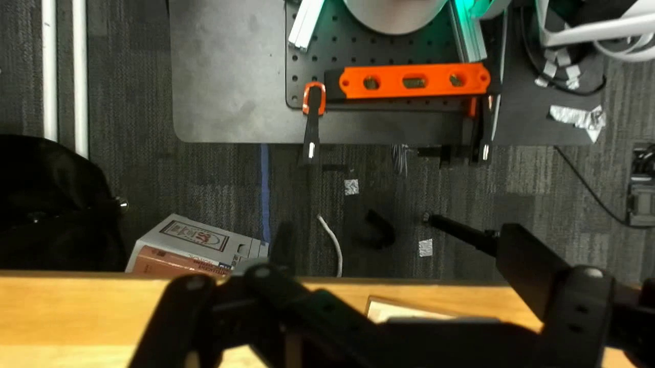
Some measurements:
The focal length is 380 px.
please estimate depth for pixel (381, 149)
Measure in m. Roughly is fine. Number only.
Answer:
1.28
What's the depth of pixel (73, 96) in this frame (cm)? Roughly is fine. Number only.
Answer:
113
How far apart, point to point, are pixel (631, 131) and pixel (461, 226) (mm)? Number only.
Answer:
762
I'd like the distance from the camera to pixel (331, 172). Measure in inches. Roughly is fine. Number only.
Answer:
50
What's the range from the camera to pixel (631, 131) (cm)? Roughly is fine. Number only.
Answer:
141
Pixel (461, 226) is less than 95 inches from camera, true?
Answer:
yes
